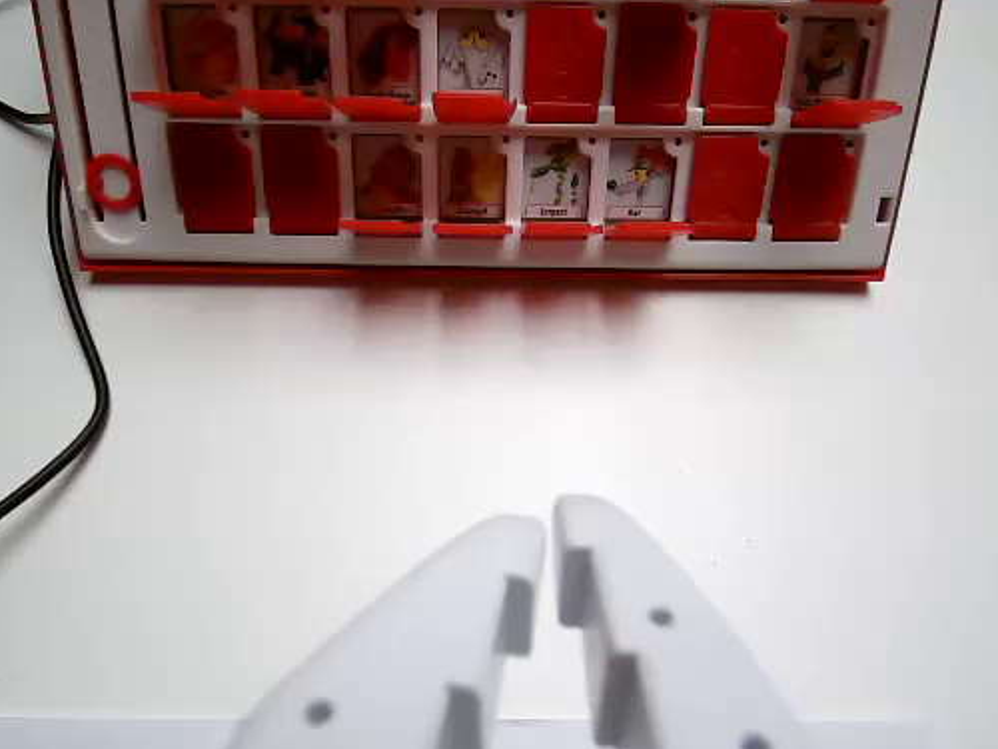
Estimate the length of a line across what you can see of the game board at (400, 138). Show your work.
True span ≈ 30.2 cm
Opposite edges: (66, 138), (913, 138)
Apparent span = 913 − 66 = 847 px
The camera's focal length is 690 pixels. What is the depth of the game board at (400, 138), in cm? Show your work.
Depth = focal length × true span ÷ apparent span = 690 × 30.2 ÷ 847 = 24.6 cm
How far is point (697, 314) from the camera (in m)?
0.271
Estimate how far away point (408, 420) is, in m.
0.248
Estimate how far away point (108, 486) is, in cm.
23.2
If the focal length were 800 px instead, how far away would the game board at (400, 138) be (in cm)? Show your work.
Depth = focal length × true span ÷ apparent span = 800 × 30.2 ÷ 847 = 28.5 cm
